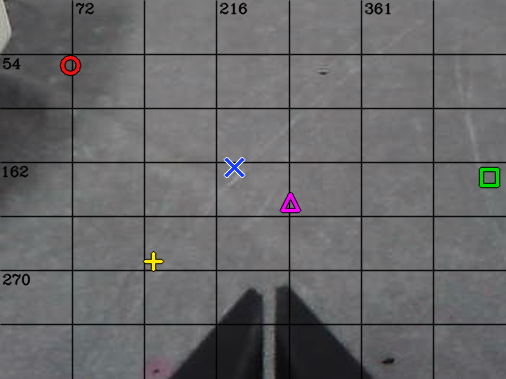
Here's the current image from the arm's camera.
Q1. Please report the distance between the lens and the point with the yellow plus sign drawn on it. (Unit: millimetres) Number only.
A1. 301

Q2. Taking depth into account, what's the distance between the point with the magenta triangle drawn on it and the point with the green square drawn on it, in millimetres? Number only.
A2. 106

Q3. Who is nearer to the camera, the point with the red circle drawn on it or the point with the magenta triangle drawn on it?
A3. point with the magenta triangle drawn on it

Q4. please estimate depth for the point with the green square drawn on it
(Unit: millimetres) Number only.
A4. 340

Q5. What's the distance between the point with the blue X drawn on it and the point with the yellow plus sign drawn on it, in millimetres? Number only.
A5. 80

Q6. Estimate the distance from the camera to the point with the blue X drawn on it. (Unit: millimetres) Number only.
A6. 357

